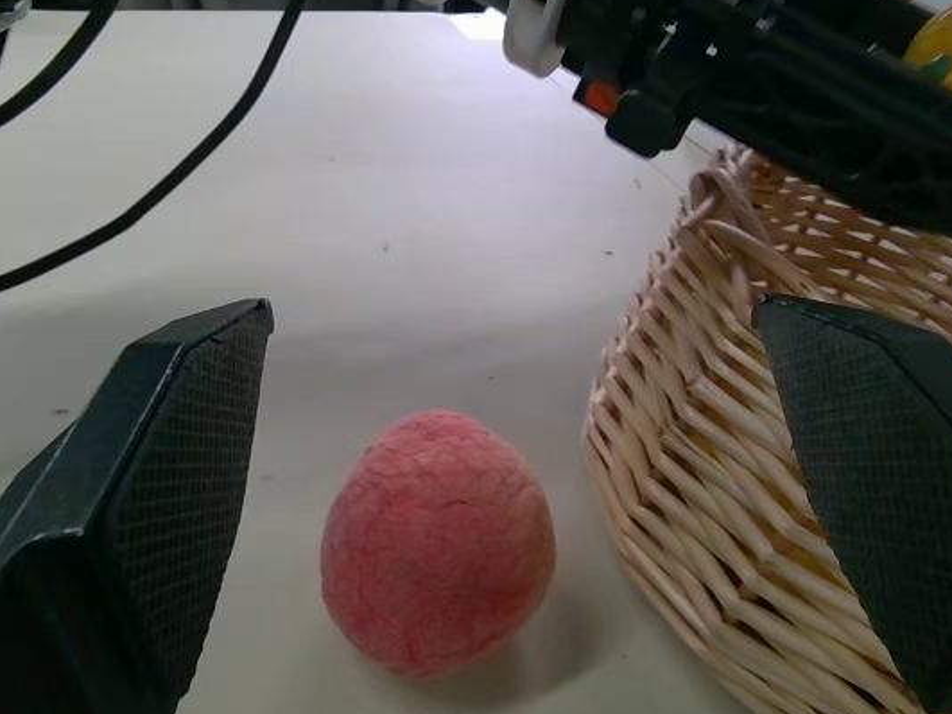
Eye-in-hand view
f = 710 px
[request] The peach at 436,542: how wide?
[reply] 2.1 inches, roughly.
